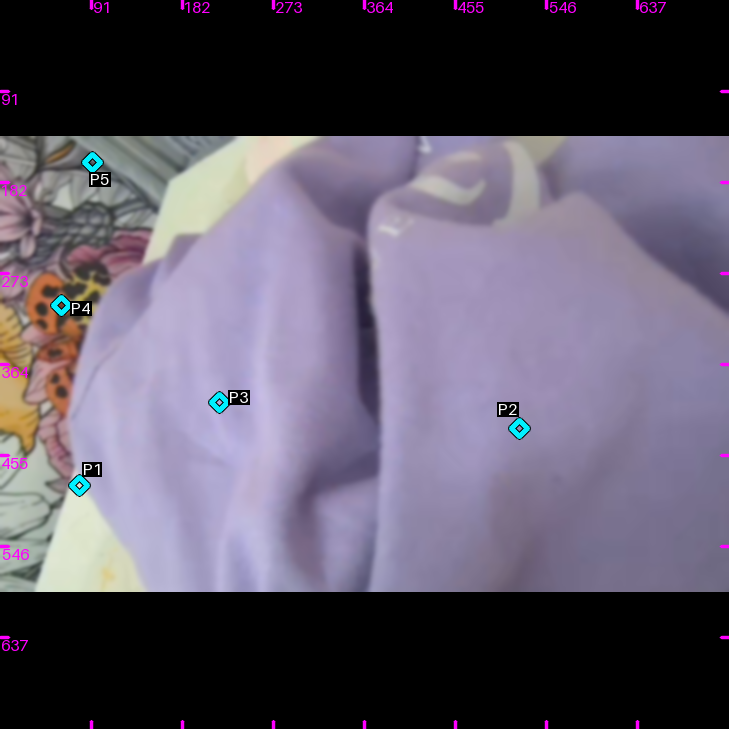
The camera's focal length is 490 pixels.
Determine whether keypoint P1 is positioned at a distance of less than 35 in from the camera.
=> Yes
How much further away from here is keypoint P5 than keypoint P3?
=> 15.9 in
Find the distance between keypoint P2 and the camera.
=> 3.3 in
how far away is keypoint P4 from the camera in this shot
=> 19.5 in
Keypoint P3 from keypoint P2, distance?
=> 2.8 in
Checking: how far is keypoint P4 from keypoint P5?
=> 5.5 in
